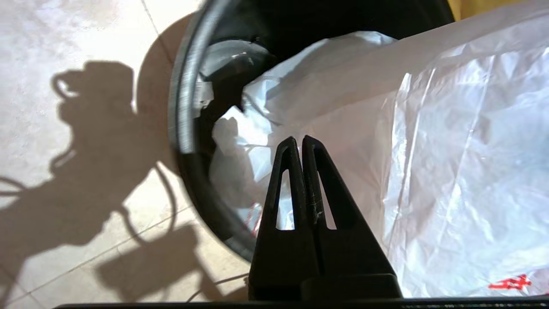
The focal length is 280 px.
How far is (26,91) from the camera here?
358mm

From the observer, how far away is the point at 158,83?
431mm

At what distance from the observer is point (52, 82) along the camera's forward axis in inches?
14.52

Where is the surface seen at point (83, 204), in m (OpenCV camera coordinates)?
(-0.287, 0.071, 0.417)

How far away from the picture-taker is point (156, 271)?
1.596ft

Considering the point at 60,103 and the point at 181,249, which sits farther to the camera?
the point at 181,249

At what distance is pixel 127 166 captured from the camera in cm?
43.2

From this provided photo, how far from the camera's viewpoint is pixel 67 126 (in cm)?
38.6

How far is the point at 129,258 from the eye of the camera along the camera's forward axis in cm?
46.3

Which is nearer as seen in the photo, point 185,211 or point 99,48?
point 99,48

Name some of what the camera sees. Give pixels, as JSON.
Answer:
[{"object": "bin", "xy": [188, 107]}]

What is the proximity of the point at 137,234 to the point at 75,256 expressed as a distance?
9.0cm

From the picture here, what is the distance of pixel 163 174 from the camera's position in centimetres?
45.8

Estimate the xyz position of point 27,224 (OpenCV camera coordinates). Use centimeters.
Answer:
(-35.0, 9.5, 39.3)

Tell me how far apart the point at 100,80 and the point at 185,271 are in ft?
1.138

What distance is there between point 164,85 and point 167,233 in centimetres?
24.8

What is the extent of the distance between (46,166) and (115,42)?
198mm
